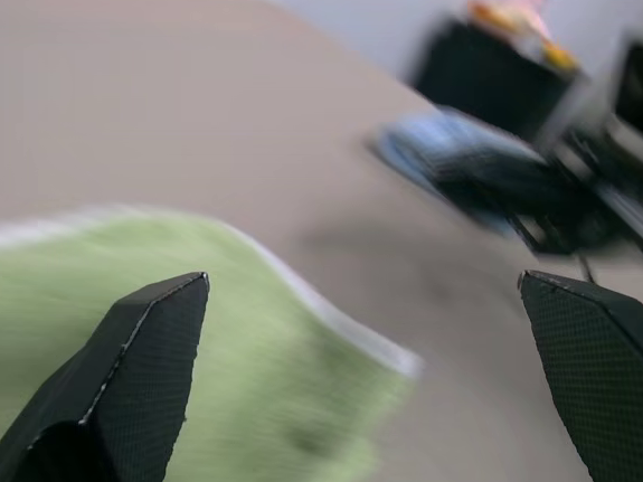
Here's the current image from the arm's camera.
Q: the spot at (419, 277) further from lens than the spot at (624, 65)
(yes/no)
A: yes
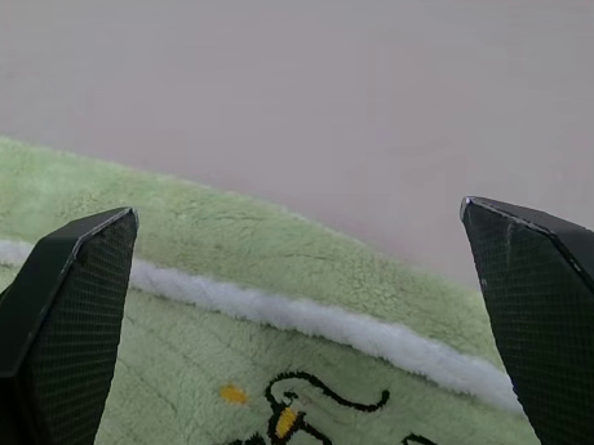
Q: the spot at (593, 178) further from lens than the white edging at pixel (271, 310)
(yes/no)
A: yes
